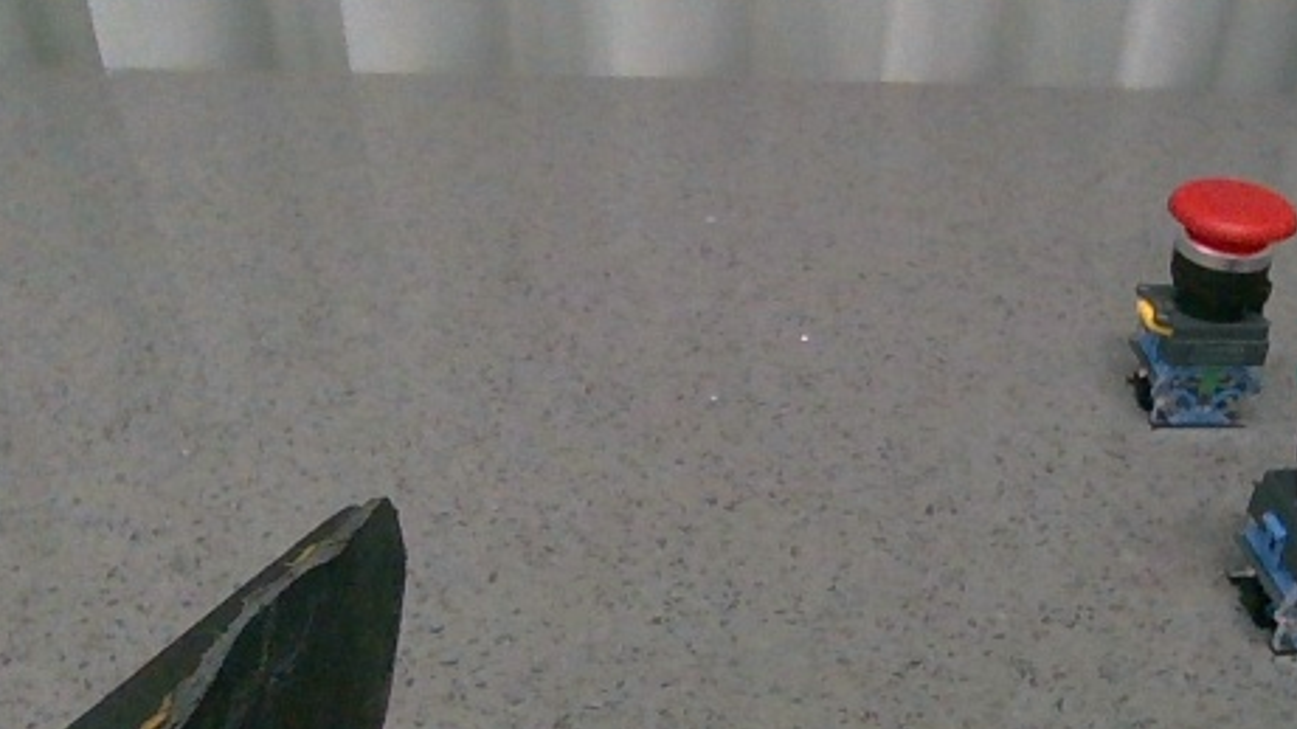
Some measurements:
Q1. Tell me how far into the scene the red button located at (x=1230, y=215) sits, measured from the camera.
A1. The red button located at (x=1230, y=215) sits about 13.3 inches away.

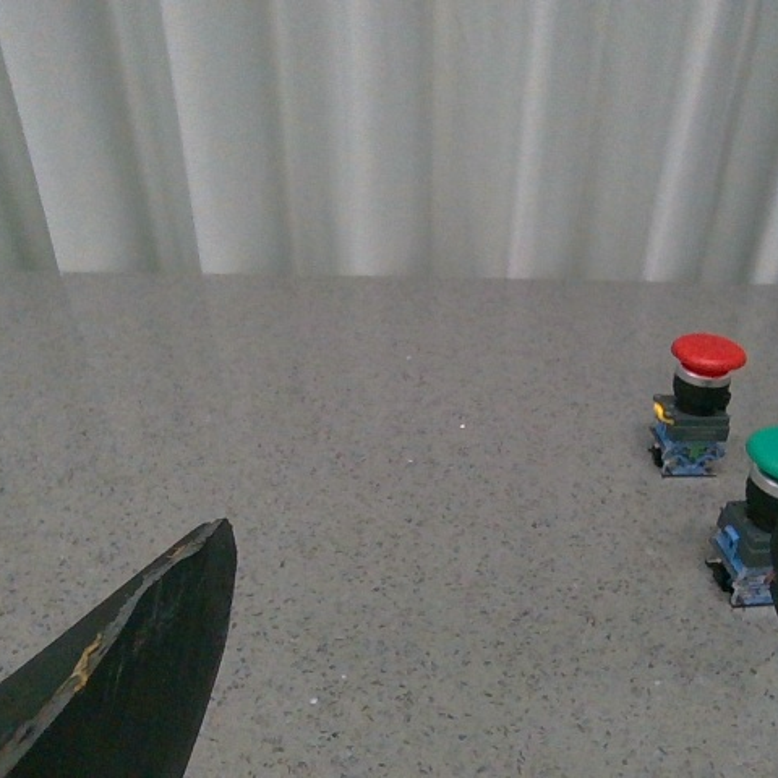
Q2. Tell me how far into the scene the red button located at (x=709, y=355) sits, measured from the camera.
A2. The red button located at (x=709, y=355) sits about 13.3 inches away.

